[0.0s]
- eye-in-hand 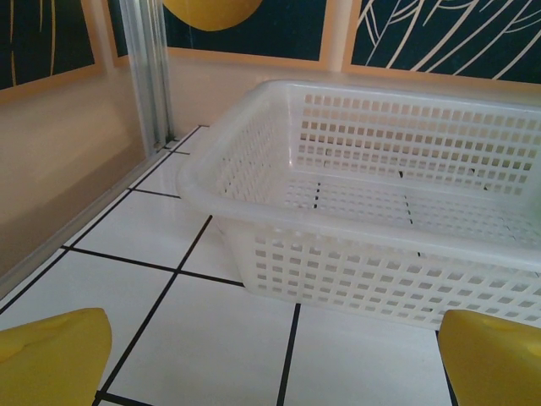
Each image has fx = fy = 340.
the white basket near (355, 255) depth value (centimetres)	18.9
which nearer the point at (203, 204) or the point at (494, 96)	point at (203, 204)
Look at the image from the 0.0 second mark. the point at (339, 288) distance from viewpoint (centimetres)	22.1
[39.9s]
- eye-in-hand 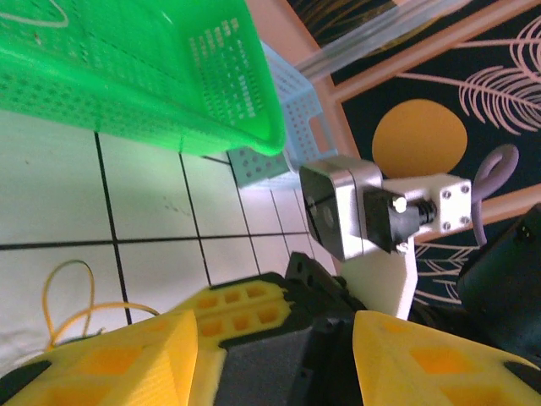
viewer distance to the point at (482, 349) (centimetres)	6.9
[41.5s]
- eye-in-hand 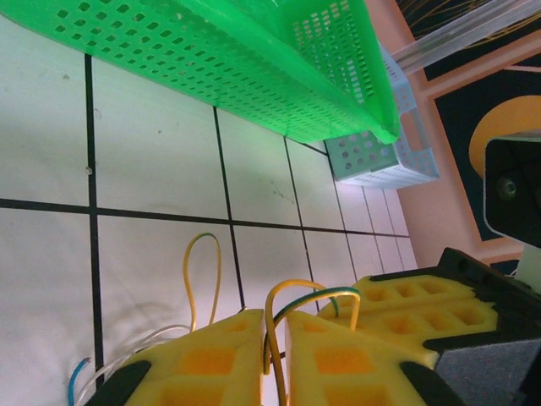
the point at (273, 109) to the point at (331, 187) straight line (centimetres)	17.3
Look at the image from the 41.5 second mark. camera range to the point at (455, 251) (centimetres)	17.0
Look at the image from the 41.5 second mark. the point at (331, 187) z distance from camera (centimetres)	40.8
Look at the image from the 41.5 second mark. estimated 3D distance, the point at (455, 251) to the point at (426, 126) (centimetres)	61.7
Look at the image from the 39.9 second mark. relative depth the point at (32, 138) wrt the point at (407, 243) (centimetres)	9.1
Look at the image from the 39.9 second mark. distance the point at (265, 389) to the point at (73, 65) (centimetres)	16.7
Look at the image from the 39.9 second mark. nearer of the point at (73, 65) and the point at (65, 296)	point at (73, 65)
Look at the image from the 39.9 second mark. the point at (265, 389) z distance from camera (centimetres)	13.4
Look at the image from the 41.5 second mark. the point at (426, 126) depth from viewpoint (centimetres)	70.6
